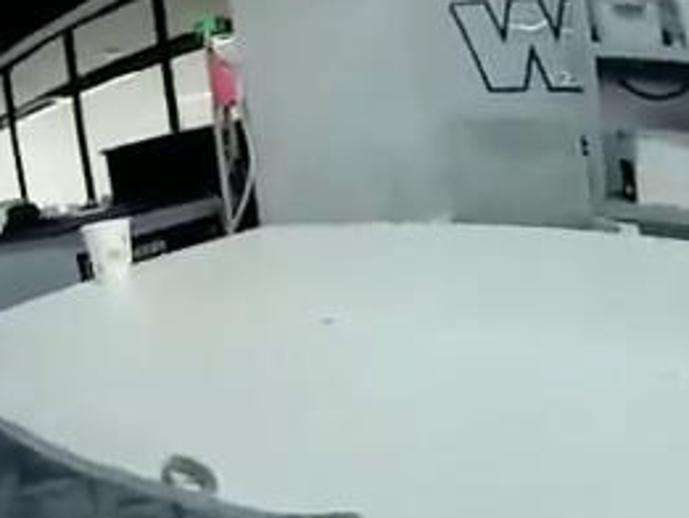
1. Tell me which of the surface at [114, 514] and the surface at [373, 154] sits nearer to the lens. Format: JSON
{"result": "surface at [114, 514]"}
2. Give me the depth of the surface at [209, 516]. (in inches) Format: JSON
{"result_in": 6.7}
3. From where this photo was taken, how far away is the surface at [125, 392] (inches)? Format: JSON
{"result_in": 12.8}
